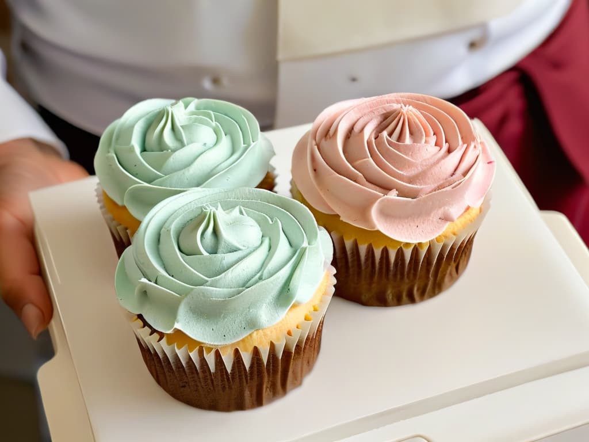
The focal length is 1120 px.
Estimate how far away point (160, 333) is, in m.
0.372
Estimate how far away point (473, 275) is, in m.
0.423
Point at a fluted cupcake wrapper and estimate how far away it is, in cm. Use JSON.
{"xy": [235, 366], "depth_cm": 37.3}
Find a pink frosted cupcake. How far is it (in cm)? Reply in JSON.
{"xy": [394, 193], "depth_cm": 38.5}
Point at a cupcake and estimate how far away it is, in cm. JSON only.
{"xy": [226, 296], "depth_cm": 35.7}
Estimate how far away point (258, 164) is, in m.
0.413
